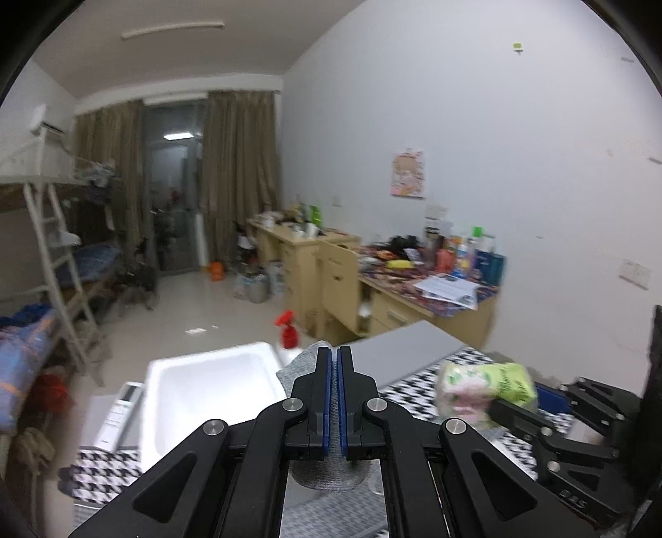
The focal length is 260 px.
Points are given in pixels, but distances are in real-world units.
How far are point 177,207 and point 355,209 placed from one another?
2589 mm

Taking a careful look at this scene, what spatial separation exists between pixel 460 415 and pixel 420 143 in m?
1.562

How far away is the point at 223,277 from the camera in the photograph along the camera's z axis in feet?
10.275

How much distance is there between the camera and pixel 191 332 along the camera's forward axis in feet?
6.193

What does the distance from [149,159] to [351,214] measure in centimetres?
295.5

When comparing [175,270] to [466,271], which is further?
[175,270]

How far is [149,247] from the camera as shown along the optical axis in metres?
2.884

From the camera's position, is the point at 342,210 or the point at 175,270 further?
the point at 175,270

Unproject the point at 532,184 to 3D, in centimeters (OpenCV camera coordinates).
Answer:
(88.0, -45.8, 79.8)

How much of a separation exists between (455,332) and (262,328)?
1.568 meters

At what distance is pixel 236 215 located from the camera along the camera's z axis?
129.47 inches

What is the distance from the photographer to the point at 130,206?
7.990 ft

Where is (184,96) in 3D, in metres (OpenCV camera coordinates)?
(-2.051, -2.649, 2.305)

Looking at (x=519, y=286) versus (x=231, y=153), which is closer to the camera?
(x=519, y=286)

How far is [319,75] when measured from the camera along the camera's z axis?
202.6cm

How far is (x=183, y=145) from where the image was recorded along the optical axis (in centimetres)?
269.4

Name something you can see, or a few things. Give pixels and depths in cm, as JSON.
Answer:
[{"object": "white plastic bin", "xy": [206, 380], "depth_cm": 29.2}]

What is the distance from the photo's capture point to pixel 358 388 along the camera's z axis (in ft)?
0.291
